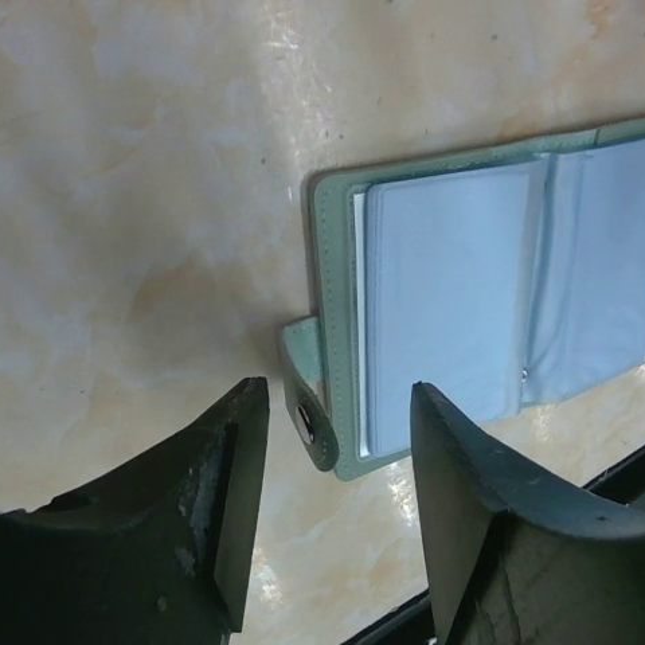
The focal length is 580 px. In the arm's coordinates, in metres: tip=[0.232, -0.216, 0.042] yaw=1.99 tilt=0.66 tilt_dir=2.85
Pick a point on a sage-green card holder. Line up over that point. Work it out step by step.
Sage-green card holder: at (331, 406)
Spot straight below the gripper: (291, 355)
Error right in the picture ≈ 0.013 m
Error up in the picture ≈ -0.021 m
Picture right, in the arm's axes = (cos(yaw), sin(yaw)) = (cos(1.99), sin(1.99)) = (-0.407, 0.913)
Picture up, in the arm's axes = (-sin(yaw), cos(yaw)) = (-0.913, -0.407)
Move = error right × picture right + error up × picture up = 0.013 × (-0.407, 0.913) + (-0.021) × (-0.913, -0.407) = (0.014, 0.020) m
Goal = tip + move = (0.232, -0.216) + (0.014, 0.020) = (0.246, -0.196) m
Length of the move = √(0.014² + 0.020²) = 0.024 m
Lined up to begin with (within 0.02 m)? 0.024 ≥ 0.02, so no
